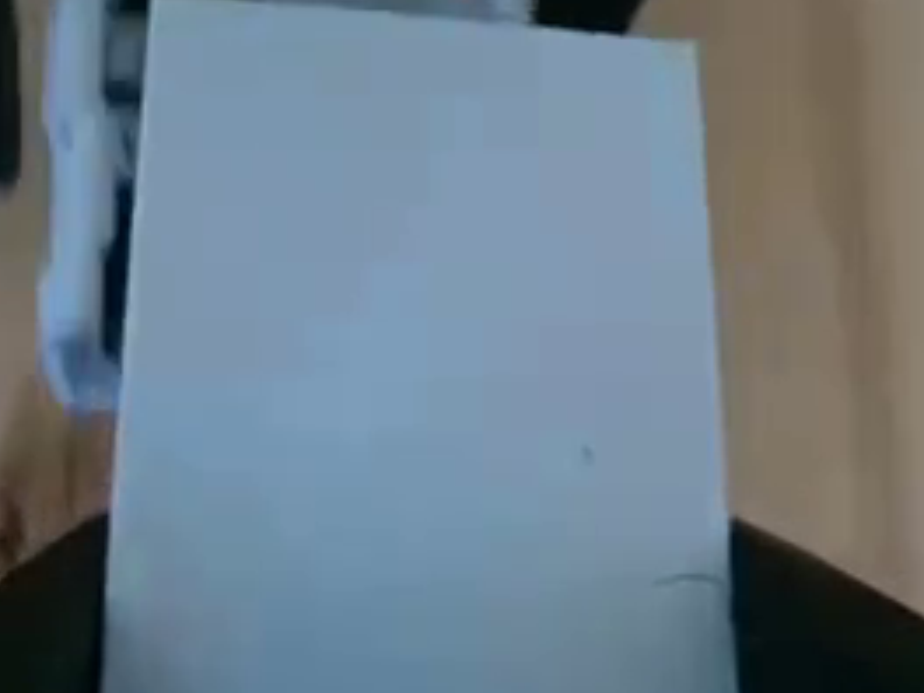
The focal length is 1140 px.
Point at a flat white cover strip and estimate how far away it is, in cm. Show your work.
Pixel: (400, 491)
Edge pixels: (117, 505), (722, 505)
Apparent size = 722 - 117 = 605 px
Physical size ≈ 4.8 cm
Depth = focal length × physical size / apparent size = 1140 × 4.8 / 605 = 9.0 cm
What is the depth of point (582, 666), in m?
0.087
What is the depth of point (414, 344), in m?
0.091
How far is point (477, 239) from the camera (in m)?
0.094
